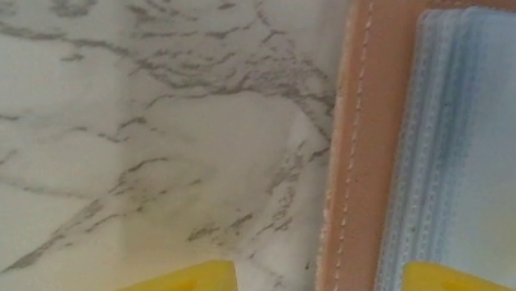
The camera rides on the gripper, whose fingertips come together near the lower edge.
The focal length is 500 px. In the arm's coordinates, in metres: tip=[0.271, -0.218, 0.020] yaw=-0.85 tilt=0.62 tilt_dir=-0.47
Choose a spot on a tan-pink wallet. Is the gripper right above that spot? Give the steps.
Tan-pink wallet: at (386, 6)
Spot straight below the gripper: (292, 261)
Offset right in the image ≈ 0.017 m
Offset up in the image ≈ 0.051 m
Image right, in the arm's axes = (cos(yaw), sin(yaw)) = (cos(-0.85), sin(-0.85)) = (0.660, -0.751)
Image up, in the arm's axes = (-sin(yaw), cos(yaw)) = (0.751, 0.660)
Move = offset right × image right + offset up × image up = 0.017 × (0.660, -0.751) + 0.051 × (0.751, 0.660) = (0.050, 0.021) m
Goal = tip + move = (0.271, -0.218) + (0.050, 0.021) = (0.321, -0.197) m
Distance to move = √(0.050² + 0.021²) = 0.054 m
Lined up (within 0.02 m)? 0.054 ≥ 0.02, so no
